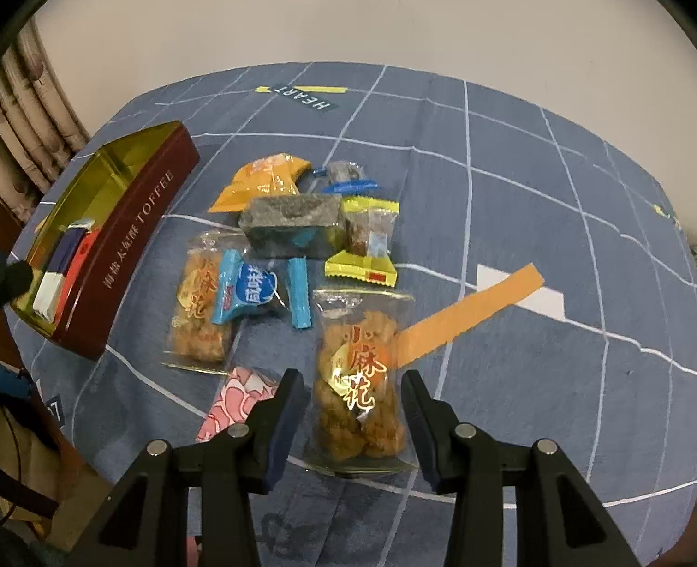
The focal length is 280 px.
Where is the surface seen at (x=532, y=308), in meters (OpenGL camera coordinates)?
(0.123, -0.015, -0.160)

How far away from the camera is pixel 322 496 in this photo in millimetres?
116

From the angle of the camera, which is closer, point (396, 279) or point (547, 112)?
point (396, 279)

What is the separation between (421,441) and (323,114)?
12.43 inches

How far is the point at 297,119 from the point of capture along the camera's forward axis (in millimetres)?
276

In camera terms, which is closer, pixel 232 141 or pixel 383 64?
pixel 232 141

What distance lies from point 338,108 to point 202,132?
0.561 ft

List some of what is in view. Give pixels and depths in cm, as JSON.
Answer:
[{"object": "grey bar", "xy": [291, 221], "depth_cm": 15.7}, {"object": "blue packet", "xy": [245, 295], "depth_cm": 14.4}, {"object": "pink packet", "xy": [236, 401], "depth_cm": 11.9}, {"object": "blue grid-patterned cloth", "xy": [517, 166], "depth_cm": 23.0}, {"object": "orange packet", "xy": [259, 180], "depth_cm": 18.8}, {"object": "yellow-ended packet", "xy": [367, 235], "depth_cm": 16.2}]

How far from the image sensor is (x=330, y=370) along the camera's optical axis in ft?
0.35

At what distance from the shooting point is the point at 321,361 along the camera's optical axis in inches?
4.42

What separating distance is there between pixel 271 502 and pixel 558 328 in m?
0.21

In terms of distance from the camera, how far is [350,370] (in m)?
0.10

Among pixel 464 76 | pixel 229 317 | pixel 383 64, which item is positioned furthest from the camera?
pixel 383 64

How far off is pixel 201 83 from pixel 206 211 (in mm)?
415

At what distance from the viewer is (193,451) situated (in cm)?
6.7

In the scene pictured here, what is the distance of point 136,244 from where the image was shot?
192 mm

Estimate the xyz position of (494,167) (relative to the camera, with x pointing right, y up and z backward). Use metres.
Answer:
(0.138, 0.112, -0.228)

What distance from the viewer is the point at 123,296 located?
0.595 ft
